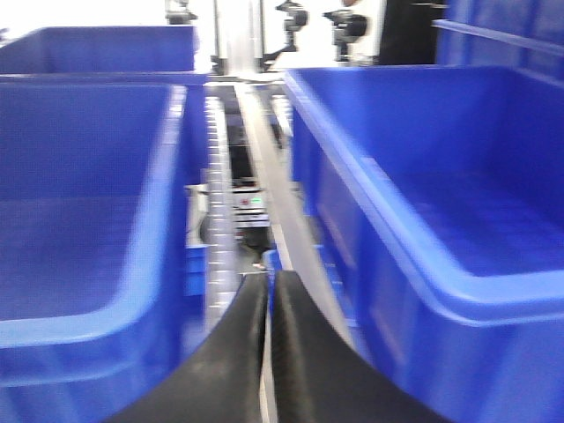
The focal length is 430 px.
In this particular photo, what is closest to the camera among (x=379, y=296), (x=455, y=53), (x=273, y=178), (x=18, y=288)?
(x=379, y=296)

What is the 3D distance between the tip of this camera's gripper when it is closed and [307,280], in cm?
30.2

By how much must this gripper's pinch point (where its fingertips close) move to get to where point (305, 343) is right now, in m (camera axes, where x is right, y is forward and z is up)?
(0.006, -0.040, 0.002)

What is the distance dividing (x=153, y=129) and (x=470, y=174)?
48.9cm

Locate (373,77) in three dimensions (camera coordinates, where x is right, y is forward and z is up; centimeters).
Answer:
(14.4, 62.0, 16.4)

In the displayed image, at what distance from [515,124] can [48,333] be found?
0.648 metres

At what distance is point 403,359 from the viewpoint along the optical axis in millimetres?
273

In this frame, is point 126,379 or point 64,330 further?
point 126,379

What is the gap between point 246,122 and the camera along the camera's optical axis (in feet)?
2.856

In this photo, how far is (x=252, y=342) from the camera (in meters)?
0.081

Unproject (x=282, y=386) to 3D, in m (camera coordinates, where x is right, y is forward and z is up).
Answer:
(0.002, 0.082, -0.036)

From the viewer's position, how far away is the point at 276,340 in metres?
0.100

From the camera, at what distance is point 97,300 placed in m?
0.428

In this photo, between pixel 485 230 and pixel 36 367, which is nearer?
pixel 36 367

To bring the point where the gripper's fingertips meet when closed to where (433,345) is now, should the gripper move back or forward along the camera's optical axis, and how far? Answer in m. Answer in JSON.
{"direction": "forward", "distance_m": 0.108}

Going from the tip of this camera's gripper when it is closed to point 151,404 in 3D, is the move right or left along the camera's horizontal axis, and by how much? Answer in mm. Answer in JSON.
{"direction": "left", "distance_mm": 17}

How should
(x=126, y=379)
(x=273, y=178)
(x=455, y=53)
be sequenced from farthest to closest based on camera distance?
1. (x=455, y=53)
2. (x=273, y=178)
3. (x=126, y=379)

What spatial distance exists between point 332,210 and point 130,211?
0.274 meters

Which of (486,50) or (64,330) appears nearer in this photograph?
(64,330)

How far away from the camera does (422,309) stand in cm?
22.9

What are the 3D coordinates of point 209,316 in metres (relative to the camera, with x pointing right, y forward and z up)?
(-0.062, 0.432, -0.124)

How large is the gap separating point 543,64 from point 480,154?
0.226 metres

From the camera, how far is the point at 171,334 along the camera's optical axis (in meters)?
0.303

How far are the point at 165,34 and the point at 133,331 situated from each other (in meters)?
0.892

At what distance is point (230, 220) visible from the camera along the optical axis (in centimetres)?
58.3

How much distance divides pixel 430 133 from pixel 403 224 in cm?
46.8

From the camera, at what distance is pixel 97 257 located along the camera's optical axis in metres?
0.486
